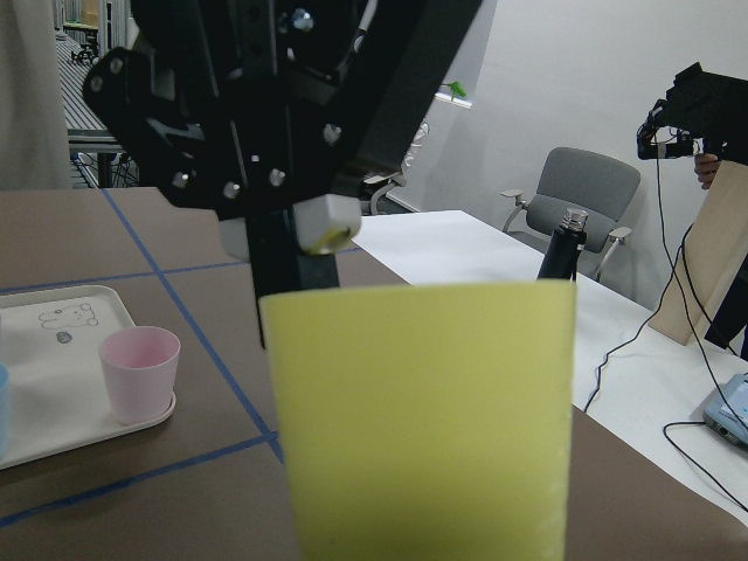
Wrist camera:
If the tray at 53,330 were pushed directly toward the centre of the photo, which way would it move in the image, left or right?
right

For someone facing the lens head-on, which arm, right or left, could reach the cup without crossing their body?
right

